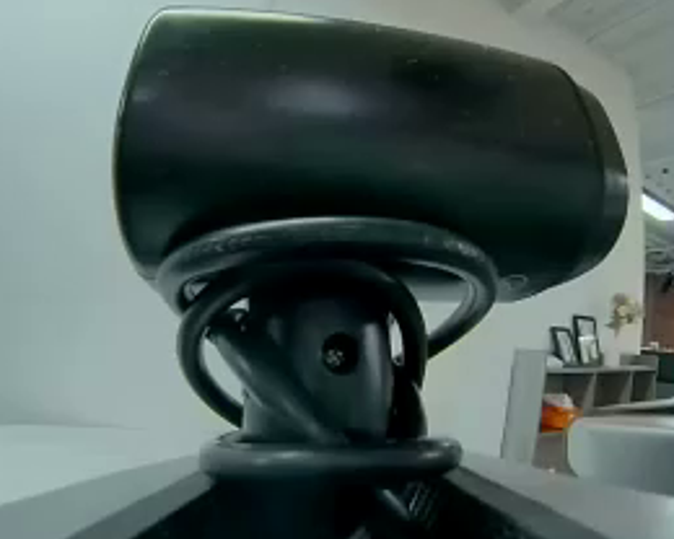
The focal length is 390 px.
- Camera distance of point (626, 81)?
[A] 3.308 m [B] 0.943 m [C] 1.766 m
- [C] 1.766 m
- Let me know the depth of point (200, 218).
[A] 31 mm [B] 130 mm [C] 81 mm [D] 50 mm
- [C] 81 mm
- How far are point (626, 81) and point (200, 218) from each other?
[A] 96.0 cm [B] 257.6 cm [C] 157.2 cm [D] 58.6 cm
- [B] 257.6 cm
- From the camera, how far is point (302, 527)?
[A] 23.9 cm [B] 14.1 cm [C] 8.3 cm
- [C] 8.3 cm
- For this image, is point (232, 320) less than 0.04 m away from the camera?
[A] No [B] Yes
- [A] No
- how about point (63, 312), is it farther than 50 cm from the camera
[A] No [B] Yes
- [B] Yes
